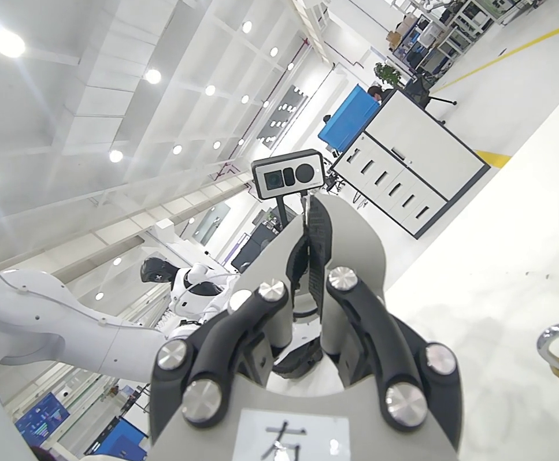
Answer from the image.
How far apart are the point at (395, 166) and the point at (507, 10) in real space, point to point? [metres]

About 4.625 metres

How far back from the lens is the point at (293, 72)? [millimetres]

About 6044 millimetres

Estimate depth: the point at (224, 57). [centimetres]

About 459.6 centimetres

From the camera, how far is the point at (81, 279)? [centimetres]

About 480.8 centimetres

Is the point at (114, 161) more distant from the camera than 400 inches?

No

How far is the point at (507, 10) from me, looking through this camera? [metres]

About 3.769 metres

